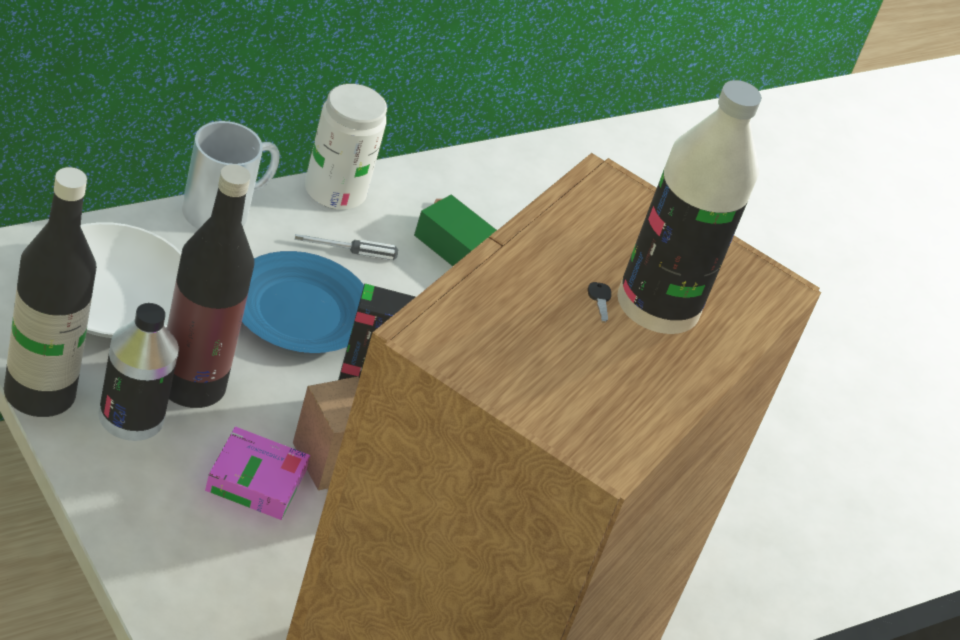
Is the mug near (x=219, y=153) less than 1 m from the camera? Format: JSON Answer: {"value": false}
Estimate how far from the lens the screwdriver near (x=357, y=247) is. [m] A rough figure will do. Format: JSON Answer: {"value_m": 2.6}
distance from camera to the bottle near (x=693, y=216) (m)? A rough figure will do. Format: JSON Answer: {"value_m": 1.7}
